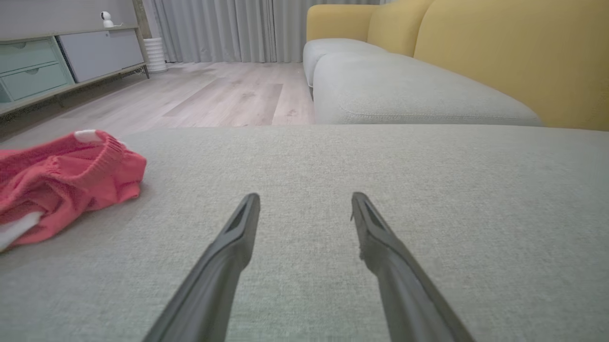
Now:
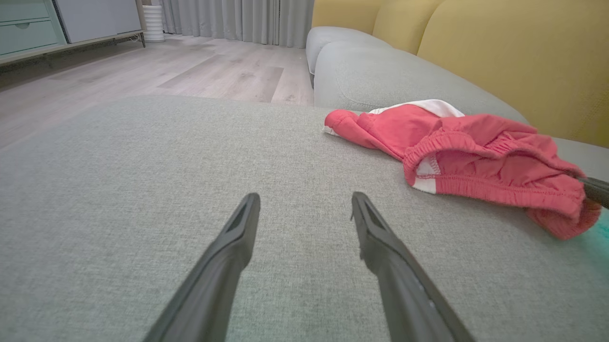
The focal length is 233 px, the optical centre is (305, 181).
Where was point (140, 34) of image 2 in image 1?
[143, 66]
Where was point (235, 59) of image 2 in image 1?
[235, 80]
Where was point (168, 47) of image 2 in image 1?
[171, 75]
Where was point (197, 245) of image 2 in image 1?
hidden
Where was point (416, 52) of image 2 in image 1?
[412, 54]
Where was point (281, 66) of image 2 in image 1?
[280, 82]
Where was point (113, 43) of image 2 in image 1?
[119, 78]
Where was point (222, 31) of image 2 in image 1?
[221, 55]
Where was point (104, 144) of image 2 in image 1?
hidden
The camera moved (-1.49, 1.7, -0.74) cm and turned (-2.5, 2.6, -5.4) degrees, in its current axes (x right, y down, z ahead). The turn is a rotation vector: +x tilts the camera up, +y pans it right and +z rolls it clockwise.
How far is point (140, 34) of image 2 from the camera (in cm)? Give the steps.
In image 1: (143, 66)
Lens distortion: too large to triangulate
Depth by eye ≈ 226.5 cm
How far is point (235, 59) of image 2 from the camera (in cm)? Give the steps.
In image 1: (235, 80)
Lens distortion: small
Corrected for the turn = (235, 80) rotated by (2.5, -2.6, 5.4) degrees = (232, 59)
Disparity in x = 232 - 235 = -3 px, too small to triangulate
Depth by eye ≈ 225.2 cm
